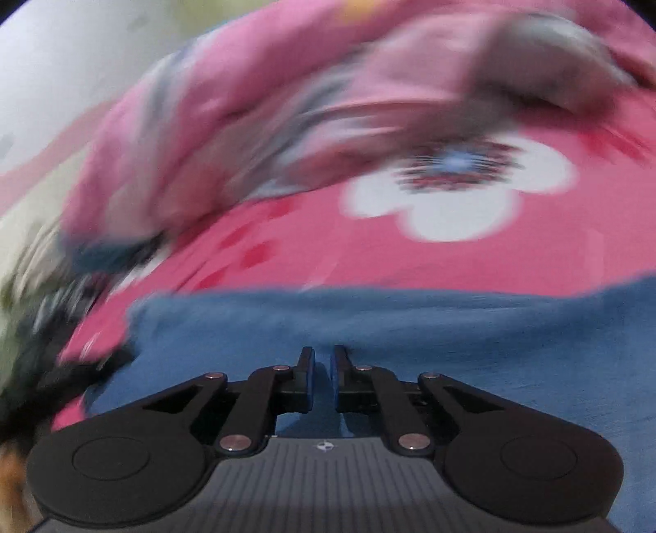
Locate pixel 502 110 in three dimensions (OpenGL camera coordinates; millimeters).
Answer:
(218, 208, -286)

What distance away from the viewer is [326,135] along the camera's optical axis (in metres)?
0.336

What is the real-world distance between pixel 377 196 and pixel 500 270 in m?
0.167

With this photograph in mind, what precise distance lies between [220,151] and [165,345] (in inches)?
11.68

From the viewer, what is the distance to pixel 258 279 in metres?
0.290

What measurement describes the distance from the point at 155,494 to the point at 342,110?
0.370m

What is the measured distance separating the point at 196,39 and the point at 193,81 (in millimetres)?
105

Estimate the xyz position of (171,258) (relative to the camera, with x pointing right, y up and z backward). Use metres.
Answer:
(-0.250, 0.033, -0.454)

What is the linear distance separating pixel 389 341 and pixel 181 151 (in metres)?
0.400

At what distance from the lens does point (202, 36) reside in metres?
0.325

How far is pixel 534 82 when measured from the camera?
0.775 feet

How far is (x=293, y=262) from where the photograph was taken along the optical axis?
0.941 ft

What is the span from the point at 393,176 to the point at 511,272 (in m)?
0.194

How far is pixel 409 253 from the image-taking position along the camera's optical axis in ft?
0.733

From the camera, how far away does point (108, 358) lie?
8.48 inches

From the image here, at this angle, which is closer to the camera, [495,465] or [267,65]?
[495,465]

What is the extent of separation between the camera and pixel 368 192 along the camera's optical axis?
12.49 inches

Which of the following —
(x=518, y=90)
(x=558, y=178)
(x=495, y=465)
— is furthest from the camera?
(x=518, y=90)

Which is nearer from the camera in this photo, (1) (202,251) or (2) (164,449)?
(2) (164,449)

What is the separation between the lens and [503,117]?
0.290 m

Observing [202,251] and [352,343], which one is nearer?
[352,343]

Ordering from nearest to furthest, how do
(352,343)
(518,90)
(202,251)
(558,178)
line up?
(352,343) → (558,178) → (518,90) → (202,251)

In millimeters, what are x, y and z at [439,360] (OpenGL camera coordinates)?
(50, -35, -123)
